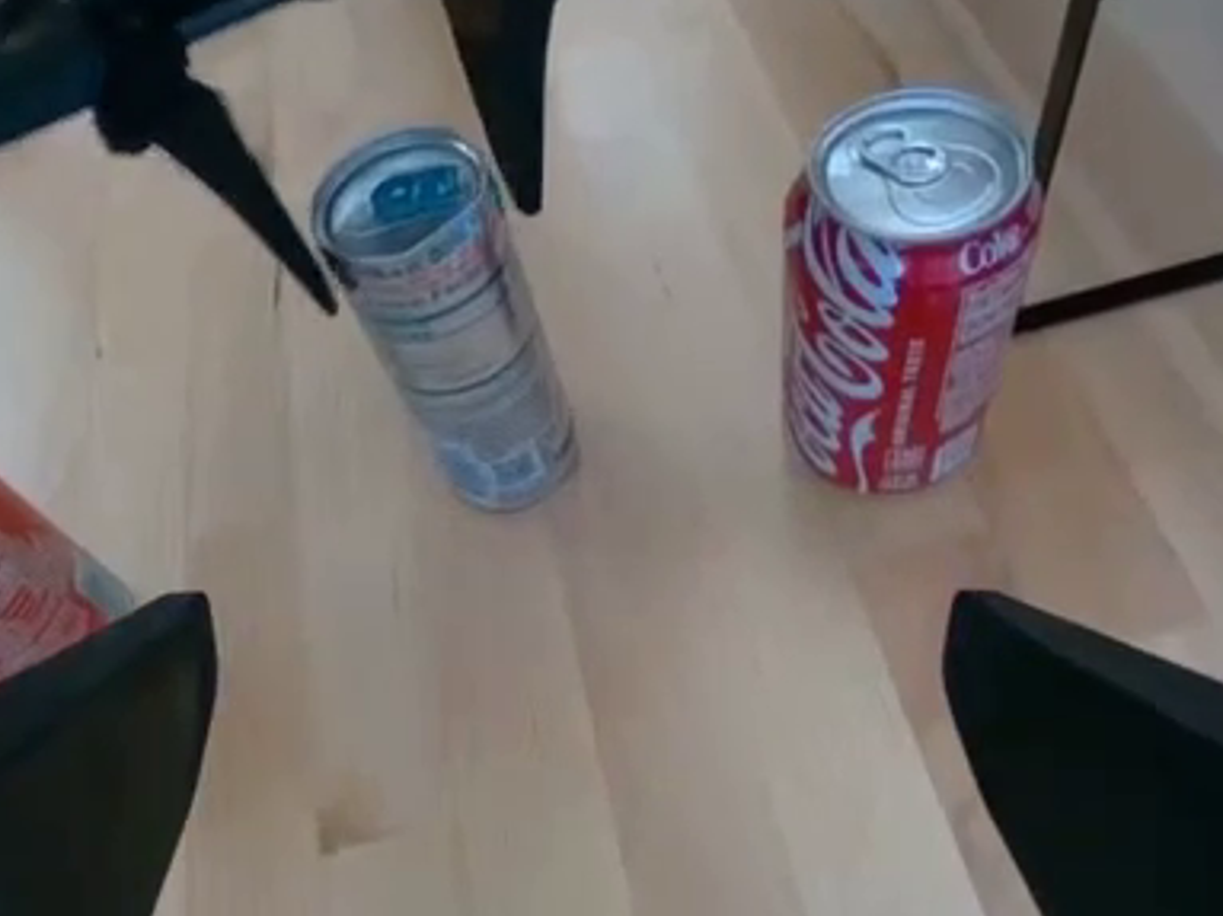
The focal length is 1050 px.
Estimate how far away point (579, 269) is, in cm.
43.7
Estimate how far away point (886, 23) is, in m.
0.472
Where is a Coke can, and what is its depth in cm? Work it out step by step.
Location: (918, 295)
Opposite edges: (787, 290), (1023, 290)
Span in the image = 1023 − 787 = 236 px
True span ≈ 6.0 cm
Distance = focal length × true span ÷ span in the image = 1050 × 6.0 ÷ 236 = 26.7 cm
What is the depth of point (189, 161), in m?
0.249
